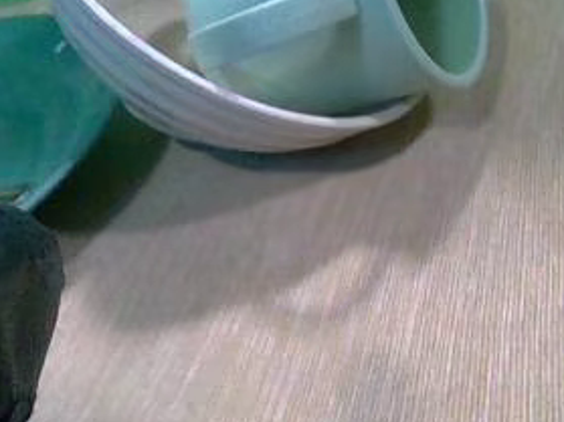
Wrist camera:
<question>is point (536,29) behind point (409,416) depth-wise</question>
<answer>Yep</answer>
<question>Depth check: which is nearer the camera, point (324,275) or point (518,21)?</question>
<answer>Point (324,275)</answer>
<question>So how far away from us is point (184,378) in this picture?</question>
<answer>Approximately 9.4 in</answer>
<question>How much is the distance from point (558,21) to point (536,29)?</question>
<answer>Approximately 0.4 in</answer>
